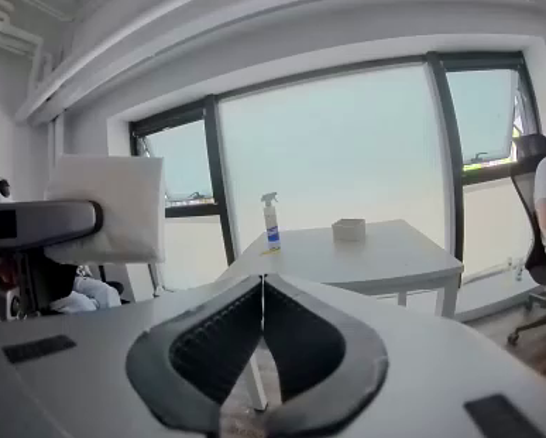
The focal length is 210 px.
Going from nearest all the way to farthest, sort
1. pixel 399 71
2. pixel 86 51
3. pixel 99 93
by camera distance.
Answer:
pixel 86 51 < pixel 399 71 < pixel 99 93

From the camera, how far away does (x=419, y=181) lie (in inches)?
50.60

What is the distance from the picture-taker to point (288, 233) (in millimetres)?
1150

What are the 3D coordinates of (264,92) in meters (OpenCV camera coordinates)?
(-0.058, -0.916, 1.376)

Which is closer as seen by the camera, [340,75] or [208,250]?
[340,75]

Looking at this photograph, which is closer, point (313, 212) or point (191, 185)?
point (313, 212)

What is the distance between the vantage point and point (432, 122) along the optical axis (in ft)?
3.847

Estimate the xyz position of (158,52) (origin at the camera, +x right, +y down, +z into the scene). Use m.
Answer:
(-0.757, -1.057, 1.020)

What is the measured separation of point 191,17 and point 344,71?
3.356 ft

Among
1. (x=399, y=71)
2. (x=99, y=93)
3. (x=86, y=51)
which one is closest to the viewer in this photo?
(x=86, y=51)

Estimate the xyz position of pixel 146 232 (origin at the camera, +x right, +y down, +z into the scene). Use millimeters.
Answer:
(-98, 13, 152)

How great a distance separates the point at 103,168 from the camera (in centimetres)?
14.1

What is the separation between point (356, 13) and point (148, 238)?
1.477 metres

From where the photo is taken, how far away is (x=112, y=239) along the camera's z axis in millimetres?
141

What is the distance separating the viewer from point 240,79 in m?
1.220

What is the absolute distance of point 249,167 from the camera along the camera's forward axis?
1532 millimetres

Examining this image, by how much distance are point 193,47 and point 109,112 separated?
0.959 metres

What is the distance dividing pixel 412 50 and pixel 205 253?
2135 mm

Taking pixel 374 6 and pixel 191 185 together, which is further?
pixel 191 185

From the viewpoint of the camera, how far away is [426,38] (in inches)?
31.96

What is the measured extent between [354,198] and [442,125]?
30.83 inches

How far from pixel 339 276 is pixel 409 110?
127.5 cm

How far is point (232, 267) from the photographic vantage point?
2.670 feet
